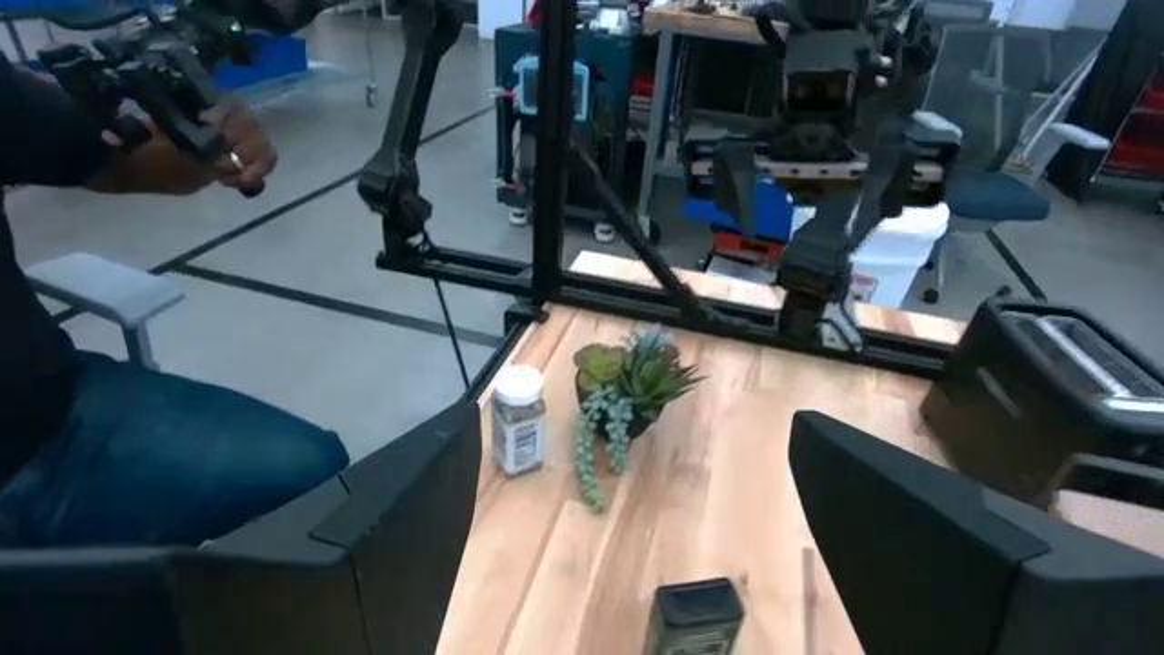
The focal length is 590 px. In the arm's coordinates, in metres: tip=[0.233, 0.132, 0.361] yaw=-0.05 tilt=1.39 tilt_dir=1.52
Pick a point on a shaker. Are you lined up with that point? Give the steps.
Shaker: at (519, 421)
Going straight down, the gripper lands: below the image
Error right in the image: about -0.065 m
Error up in the image: about 0.339 m
Image right, in the arm's axes = (cos(yaw), sin(yaw)) = (cos(-0.05), sin(-0.05)) = (0.999, -0.050)
Image up, in the arm's axes = (-sin(yaw), cos(yaw)) = (0.050, 0.999)
Move = error right * image right + error up * image up = -0.065 * (0.999, -0.050) + 0.339 * (0.050, 0.999) = (-0.048, 0.342) m
Target = tip + move = (0.233, 0.132) + (-0.048, 0.342) = (0.185, 0.474) m
Length of the move = sqrt((-0.048)^2 + 0.342^2) = 0.345 m
Lined up (within 0.02 m)? 0.345 >= 0.02, so no
